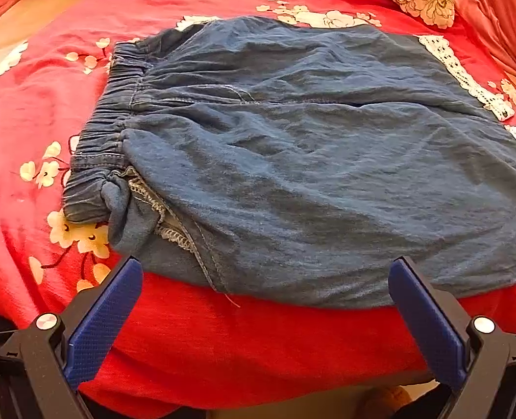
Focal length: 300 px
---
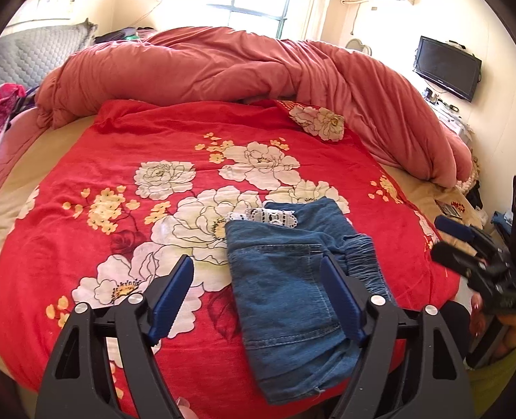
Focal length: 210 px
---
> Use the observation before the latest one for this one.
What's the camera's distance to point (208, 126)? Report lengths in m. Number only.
0.214
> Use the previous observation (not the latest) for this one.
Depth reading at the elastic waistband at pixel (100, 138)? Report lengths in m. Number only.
0.175
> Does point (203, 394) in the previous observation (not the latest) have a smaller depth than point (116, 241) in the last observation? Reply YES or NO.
YES
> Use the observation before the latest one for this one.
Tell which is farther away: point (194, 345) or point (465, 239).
point (465, 239)
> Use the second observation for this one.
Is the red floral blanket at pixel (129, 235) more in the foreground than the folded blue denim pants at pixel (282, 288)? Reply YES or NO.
NO
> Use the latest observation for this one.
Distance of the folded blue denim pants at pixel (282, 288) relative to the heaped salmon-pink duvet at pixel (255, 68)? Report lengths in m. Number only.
0.554
